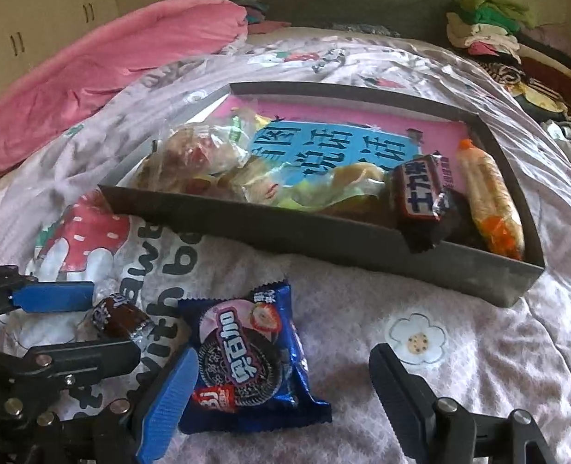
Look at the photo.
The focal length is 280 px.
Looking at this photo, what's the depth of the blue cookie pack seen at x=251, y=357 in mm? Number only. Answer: 109
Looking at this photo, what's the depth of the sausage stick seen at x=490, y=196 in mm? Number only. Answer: 129
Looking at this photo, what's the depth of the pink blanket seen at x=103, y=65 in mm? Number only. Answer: 513
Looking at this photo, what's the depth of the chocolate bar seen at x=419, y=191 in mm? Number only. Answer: 126
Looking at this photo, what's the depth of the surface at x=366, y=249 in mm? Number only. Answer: 139
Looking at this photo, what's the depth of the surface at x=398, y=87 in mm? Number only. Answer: 406
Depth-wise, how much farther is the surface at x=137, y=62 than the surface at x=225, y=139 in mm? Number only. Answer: 400
